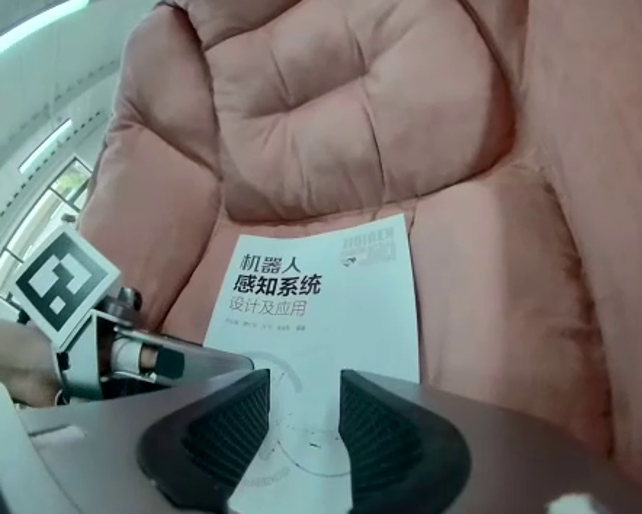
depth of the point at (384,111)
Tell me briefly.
The point at (384,111) lies at roughly 17.7 centimetres from the camera.
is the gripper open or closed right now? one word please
open
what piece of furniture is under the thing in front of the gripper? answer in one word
chair
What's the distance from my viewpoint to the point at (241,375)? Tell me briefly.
Along the camera's viewing axis, the point at (241,375) is 9.3 centimetres out.
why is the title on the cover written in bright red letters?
the title isn't in red, it's in black and grey letters.
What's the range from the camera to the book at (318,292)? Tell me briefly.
From where the picture was taken, the book at (318,292) is about 18.1 centimetres away.
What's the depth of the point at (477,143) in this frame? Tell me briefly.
Seen from the camera, the point at (477,143) lies at a depth of 13.8 centimetres.
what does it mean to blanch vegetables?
boil briefly, then chill in ice water
